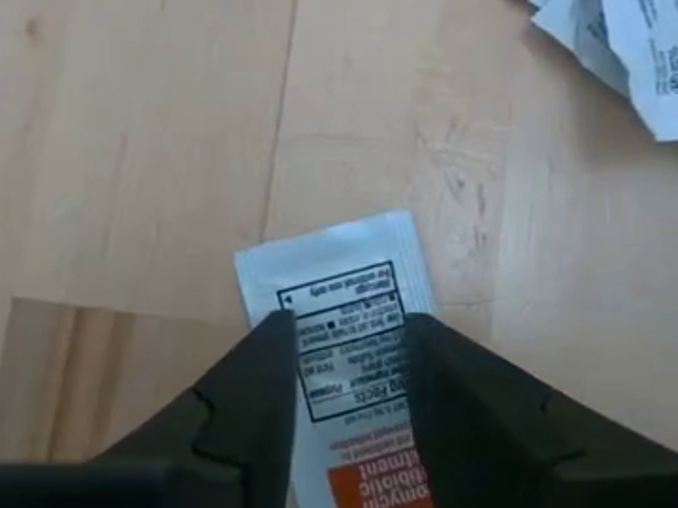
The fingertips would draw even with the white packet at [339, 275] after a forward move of 0.3 inches.
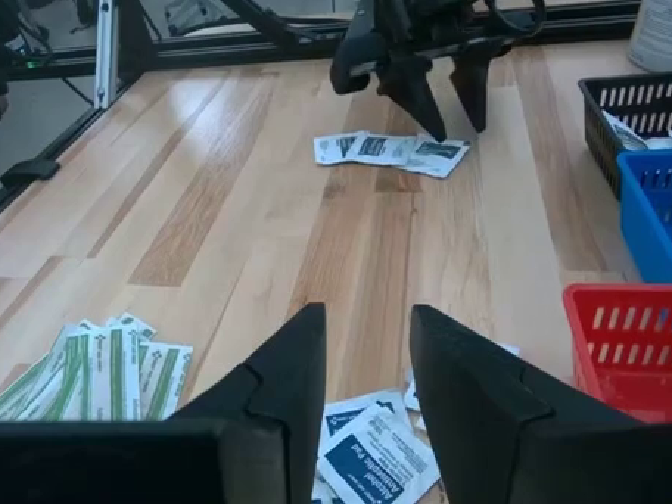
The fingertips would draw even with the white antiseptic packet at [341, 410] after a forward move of 4.4 inches.
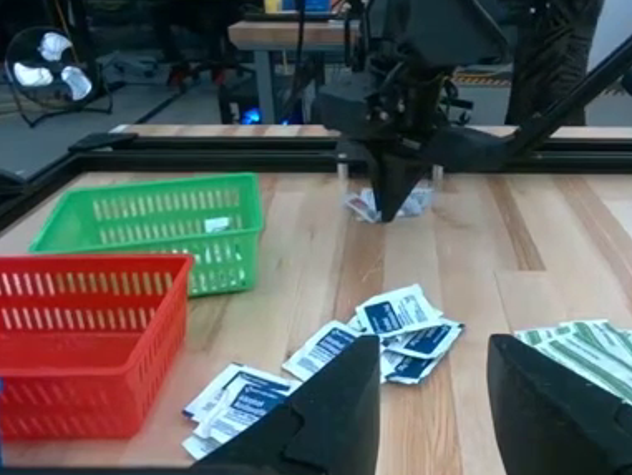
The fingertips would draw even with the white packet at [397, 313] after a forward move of 9.6 inches.
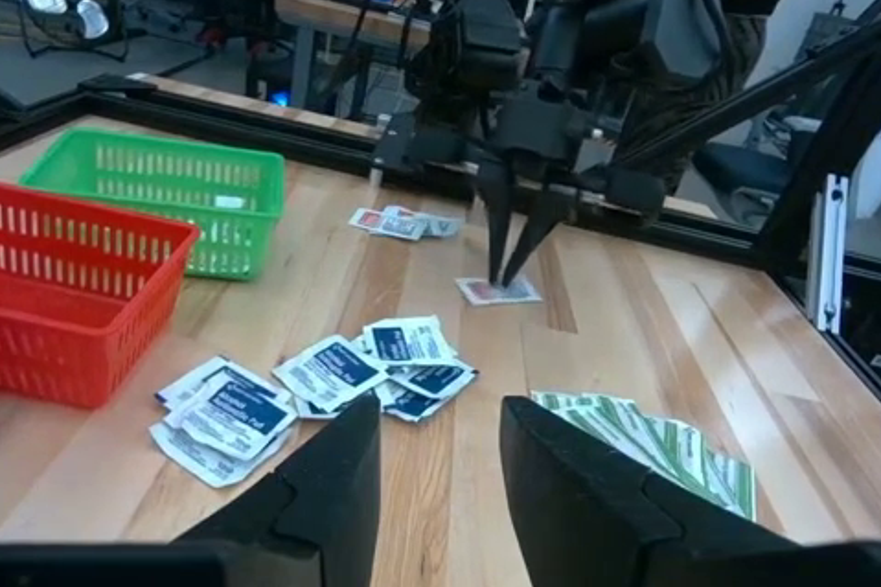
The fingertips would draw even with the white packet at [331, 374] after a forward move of 8.2 inches.
